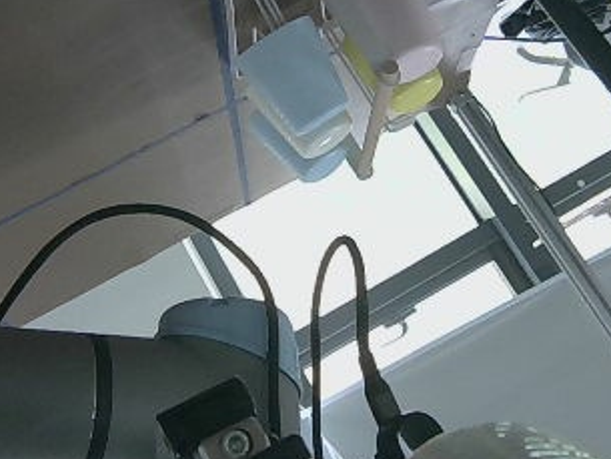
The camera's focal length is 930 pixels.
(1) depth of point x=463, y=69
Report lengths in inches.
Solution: 55.5 in
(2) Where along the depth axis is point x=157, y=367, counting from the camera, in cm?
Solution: 45.0 cm
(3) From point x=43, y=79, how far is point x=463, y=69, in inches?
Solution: 30.4 in
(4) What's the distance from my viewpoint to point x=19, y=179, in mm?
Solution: 954 mm
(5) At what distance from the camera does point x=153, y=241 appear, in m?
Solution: 1.366 m
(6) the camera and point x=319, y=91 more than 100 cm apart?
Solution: no
